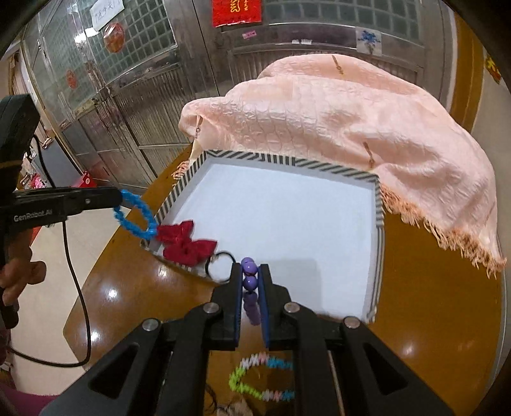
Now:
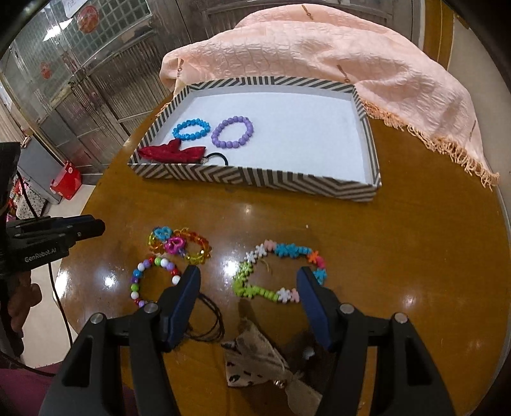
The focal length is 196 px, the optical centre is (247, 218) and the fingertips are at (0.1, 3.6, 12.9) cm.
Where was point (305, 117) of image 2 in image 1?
[321, 214]
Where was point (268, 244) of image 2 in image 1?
[262, 357]
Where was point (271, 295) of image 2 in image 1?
[257, 395]
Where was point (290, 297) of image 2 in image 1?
[272, 397]
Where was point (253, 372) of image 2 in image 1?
out of view
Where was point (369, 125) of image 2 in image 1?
[383, 236]
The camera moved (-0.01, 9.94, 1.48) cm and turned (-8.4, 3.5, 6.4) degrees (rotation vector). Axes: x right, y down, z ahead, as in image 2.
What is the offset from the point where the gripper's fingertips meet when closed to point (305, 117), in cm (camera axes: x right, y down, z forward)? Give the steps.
In image 1: (321, 214)
Lens distortion: too large to triangulate
Depth by eye ≈ 26.5 cm
Right of the camera ≈ 9.0 cm
Down from the camera ≈ -15.6 cm
Offset = (right, down, depth) - fingertips = (9.0, -15.6, 26.5) - (0.1, 3.6, 12.9) = (8.9, -19.2, 13.6) cm
Would the fingertips close on that exact spot? no
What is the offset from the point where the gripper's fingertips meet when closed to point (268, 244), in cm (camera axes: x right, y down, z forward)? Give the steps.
In image 1: (262, 357)
Lens distortion: too large to triangulate
Depth by eye ≈ 18.5 cm
Right of the camera = (x - centre x) × depth / focal length = (268 - 247) × 18.5 / 196 = 2.0 cm
Down from the camera = (y - centre y) × depth / focal length = (244 - 218) × 18.5 / 196 = 2.5 cm
Offset = (right, down, depth) - fingertips = (2.0, 2.5, 18.5) - (0.1, 3.6, 12.9) = (1.9, -1.1, 5.6) cm
Would the fingertips close on that exact spot? no
